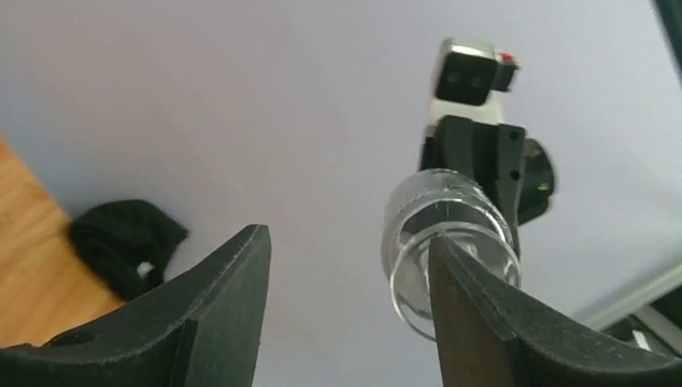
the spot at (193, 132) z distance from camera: 82.4 cm
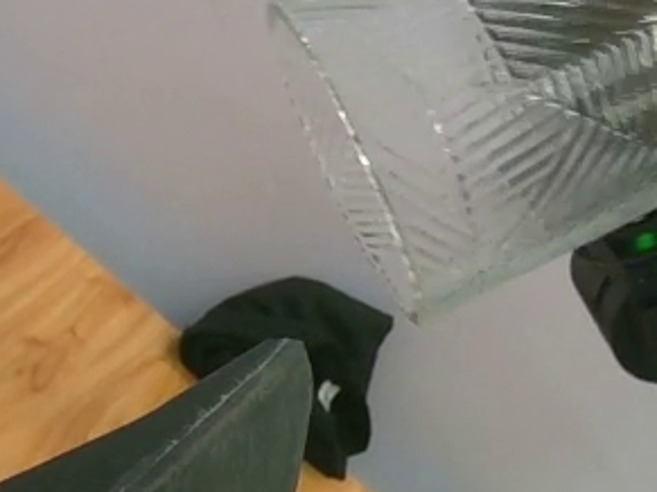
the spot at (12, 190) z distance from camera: 87.1 cm
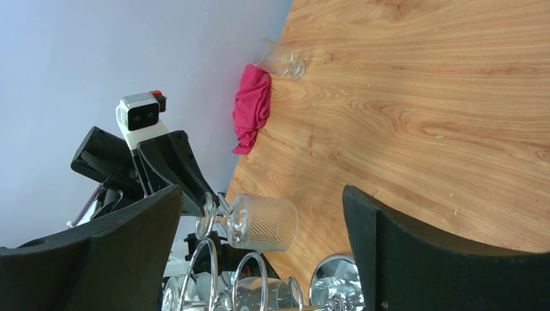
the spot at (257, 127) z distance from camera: 79.5 cm
